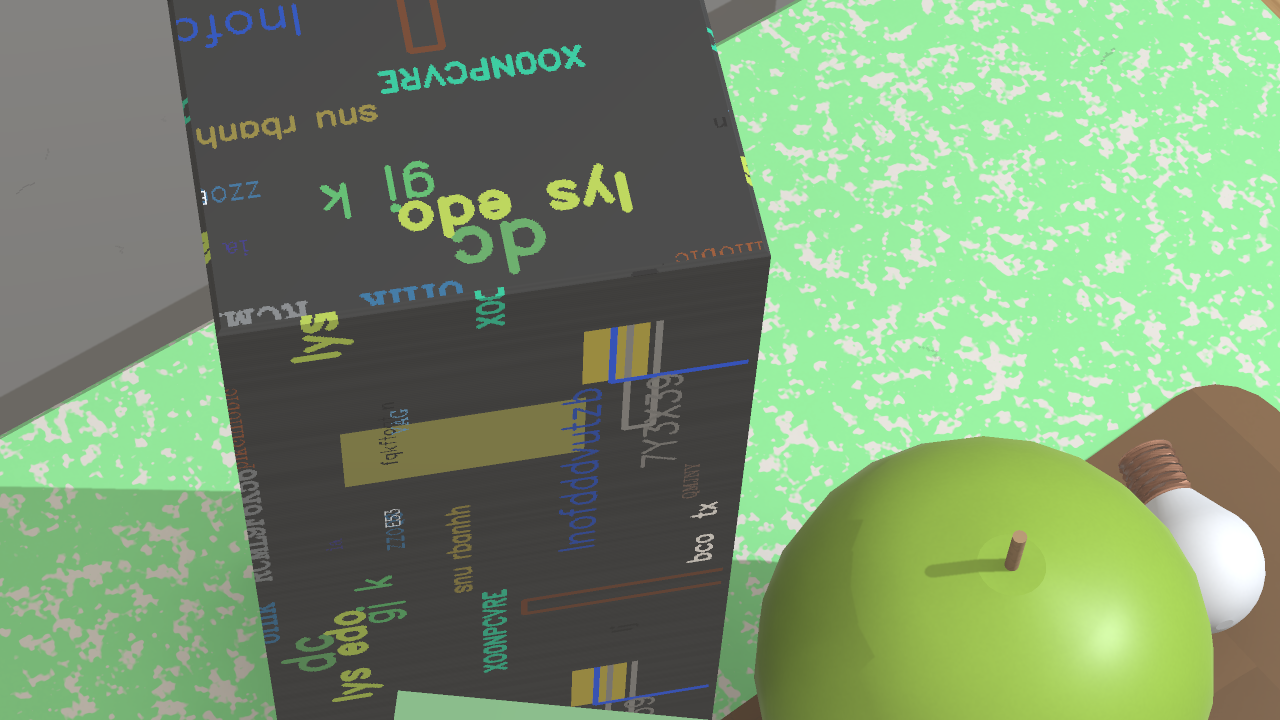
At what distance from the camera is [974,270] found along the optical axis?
0.649m

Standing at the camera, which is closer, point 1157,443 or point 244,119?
point 244,119

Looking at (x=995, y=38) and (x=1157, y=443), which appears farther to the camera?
(x=995, y=38)

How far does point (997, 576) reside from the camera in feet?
1.715

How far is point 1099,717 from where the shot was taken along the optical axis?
519 mm

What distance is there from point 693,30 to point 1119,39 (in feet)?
0.910

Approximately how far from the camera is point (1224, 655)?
60.2 cm

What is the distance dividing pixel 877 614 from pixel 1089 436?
0.120 metres

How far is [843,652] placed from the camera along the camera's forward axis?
1.728 feet

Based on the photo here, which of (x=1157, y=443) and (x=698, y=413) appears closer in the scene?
(x=698, y=413)

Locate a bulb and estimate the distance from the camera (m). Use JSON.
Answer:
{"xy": [1199, 532], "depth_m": 0.587}

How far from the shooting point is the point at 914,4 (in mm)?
687

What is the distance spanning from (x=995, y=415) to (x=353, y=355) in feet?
0.818

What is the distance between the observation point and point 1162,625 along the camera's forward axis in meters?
0.528

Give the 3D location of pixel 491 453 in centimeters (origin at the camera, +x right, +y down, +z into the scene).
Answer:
(-2.1, 1.3, 43.8)

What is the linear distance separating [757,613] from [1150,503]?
8.1cm

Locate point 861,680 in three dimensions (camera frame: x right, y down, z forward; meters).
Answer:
(0.038, 0.055, 0.524)

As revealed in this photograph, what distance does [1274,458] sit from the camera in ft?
2.056
